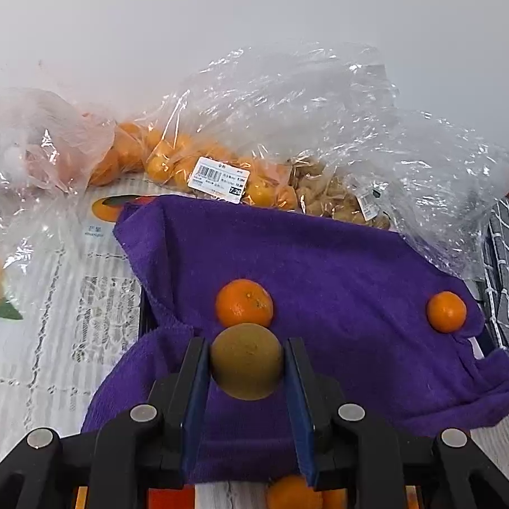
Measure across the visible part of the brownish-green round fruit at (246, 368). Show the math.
True span: about 2.7 cm
Edge pixels: (246, 323), (246, 400)
Span in the image = 400 - 323 = 77 px
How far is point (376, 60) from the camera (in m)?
0.385
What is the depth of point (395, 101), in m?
0.433
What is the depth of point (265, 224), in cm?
31.4
